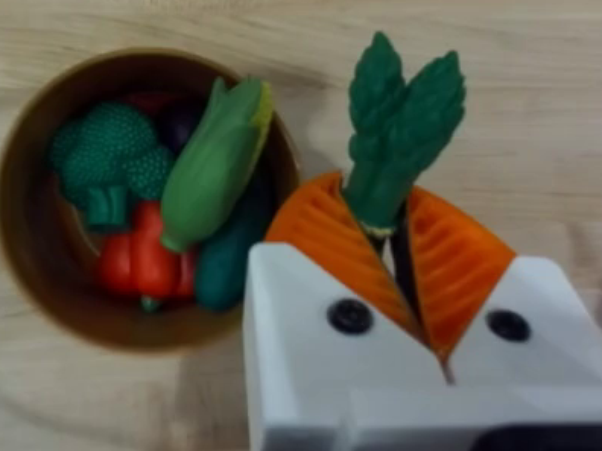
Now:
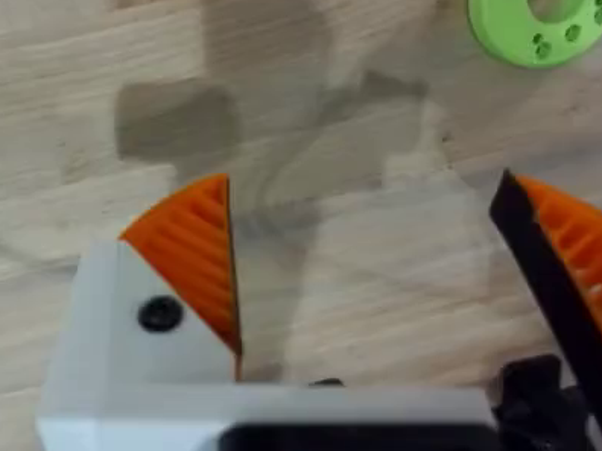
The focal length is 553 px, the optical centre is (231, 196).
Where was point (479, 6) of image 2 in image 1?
out of view
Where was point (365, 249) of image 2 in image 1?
out of view
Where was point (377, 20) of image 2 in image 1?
out of view
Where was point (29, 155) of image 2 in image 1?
out of view
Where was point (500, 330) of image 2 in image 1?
out of view
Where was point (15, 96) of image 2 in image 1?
out of view
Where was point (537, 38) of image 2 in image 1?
out of view
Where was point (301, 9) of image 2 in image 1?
out of view
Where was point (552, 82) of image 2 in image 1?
out of view
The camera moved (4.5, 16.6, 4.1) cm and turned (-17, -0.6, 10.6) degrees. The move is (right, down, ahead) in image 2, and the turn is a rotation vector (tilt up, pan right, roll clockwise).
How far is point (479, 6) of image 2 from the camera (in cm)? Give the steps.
Match in image 1: out of view, so can't triangulate
Depth by eye: about 31.4 cm
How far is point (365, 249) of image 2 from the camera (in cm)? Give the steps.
Match in image 1: out of view, so can't triangulate
Depth by eye: about 36.4 cm
